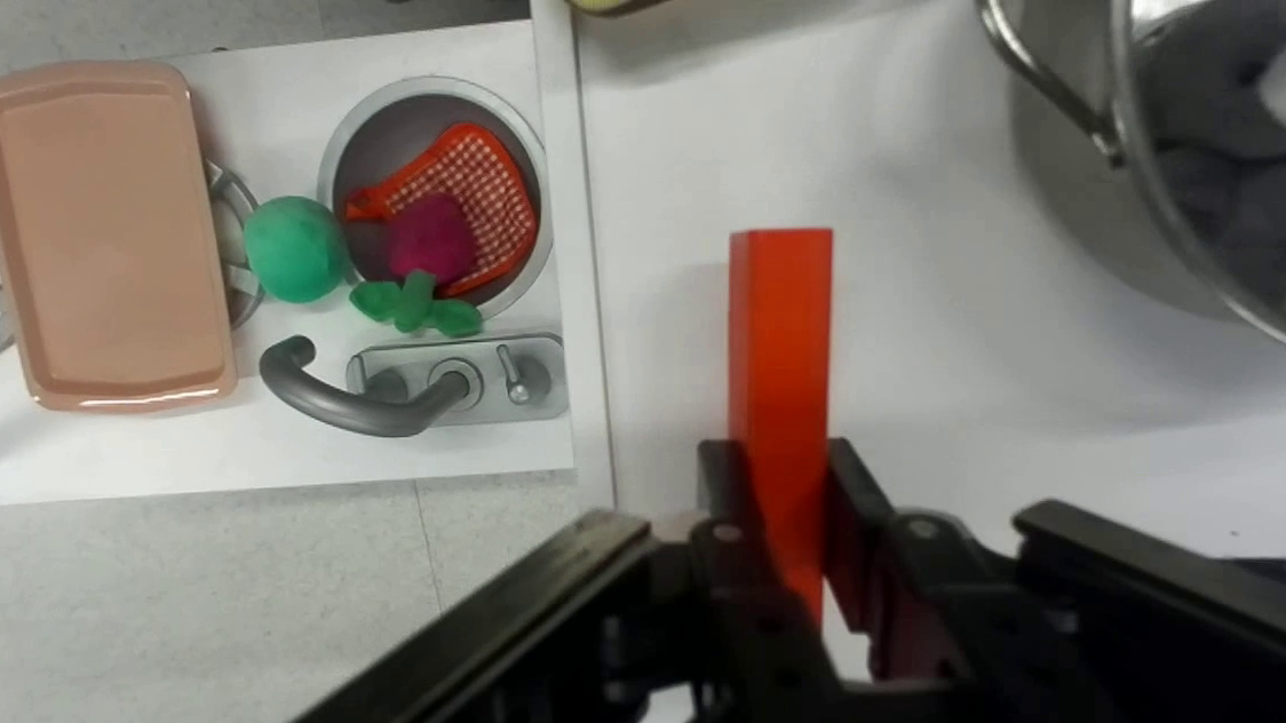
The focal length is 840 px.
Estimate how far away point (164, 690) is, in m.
1.162
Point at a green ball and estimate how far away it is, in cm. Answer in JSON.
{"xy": [299, 259], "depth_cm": 52.3}
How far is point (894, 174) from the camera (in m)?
0.192
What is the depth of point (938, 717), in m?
0.093
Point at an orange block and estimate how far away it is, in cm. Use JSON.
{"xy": [777, 259], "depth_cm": 15.0}
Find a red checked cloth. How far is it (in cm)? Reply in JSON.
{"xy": [467, 169], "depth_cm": 59.1}
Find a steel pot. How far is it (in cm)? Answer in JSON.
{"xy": [1081, 58], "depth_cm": 14.2}
